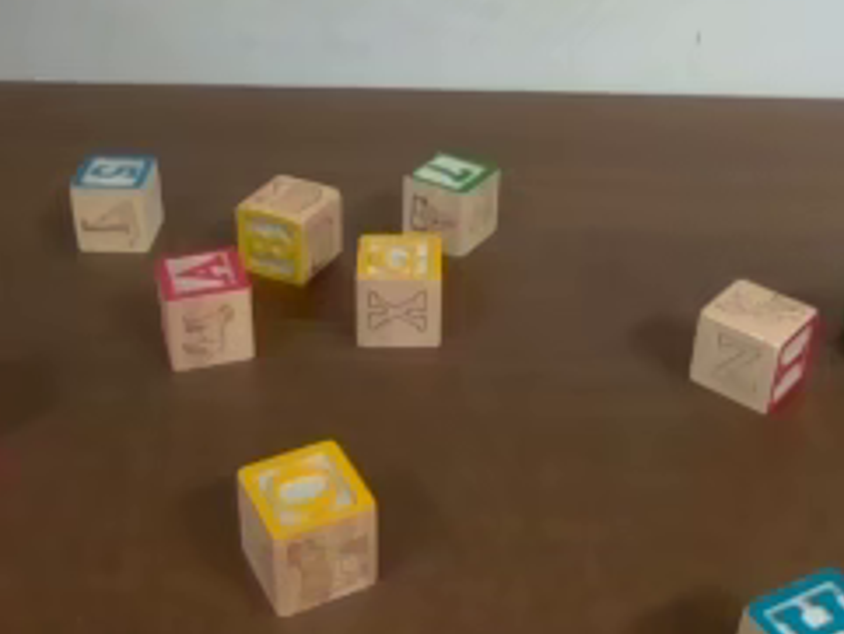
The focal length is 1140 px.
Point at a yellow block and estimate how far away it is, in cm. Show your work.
Position in the image: (309, 488)
Endpoints: (255, 506), (355, 472)
Size in pixels = sqrt((355 - 255)**2 + (506 - 472)**2) = 106 px
Real size ~ 2.9 cm
Distance = focal length * real size / size in pixels = 1140 * 2.9 / 106 = 31.2 cm
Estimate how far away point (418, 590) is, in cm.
32.3
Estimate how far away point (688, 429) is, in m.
0.387
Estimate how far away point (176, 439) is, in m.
0.378
